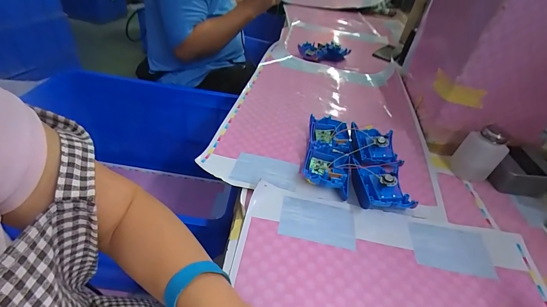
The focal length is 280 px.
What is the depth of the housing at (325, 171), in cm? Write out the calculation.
Edges: (312, 144), (345, 200)
Physical size ~ 10.9 cm
Apparent size = sqrt((345 - 312)**2 + (200 - 144)**2) = 65 px
Depth = focal length * physical size / apparent size = 280 * 10.9 / 65 = 47.0 cm
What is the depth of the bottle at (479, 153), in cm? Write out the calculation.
Edges: (500, 129), (458, 177)
Physical size ~ 11.8 cm
Apparent size = sqrt((500 - 458)**2 + (177 - 129)**2) = 64 px
Depth = focal length * physical size / apparent size = 280 * 11.8 / 64 = 51.6 cm
